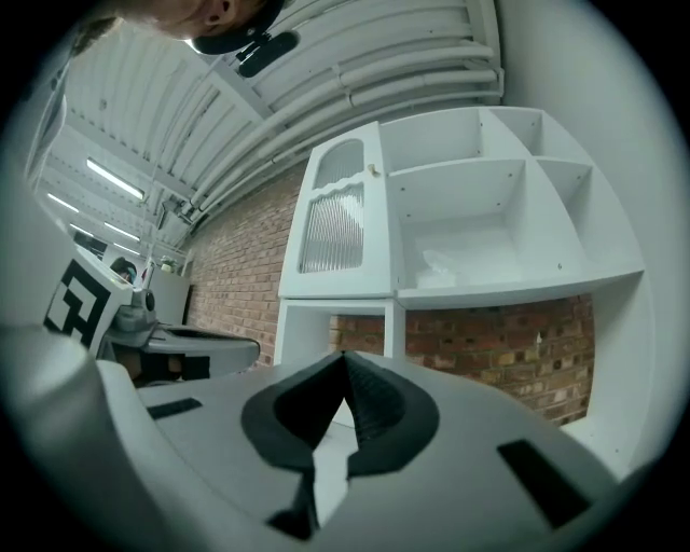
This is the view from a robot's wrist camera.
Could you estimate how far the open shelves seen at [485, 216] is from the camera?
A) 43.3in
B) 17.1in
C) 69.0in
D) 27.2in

B)

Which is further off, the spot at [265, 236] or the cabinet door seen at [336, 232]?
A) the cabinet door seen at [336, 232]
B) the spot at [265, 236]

B)

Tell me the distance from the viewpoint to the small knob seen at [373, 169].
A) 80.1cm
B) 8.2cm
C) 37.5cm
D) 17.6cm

C)

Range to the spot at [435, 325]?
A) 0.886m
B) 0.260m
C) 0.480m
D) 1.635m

C)

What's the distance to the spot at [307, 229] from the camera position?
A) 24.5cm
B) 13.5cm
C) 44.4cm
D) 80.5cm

C)

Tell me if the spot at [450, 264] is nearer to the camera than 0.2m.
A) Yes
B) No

B)

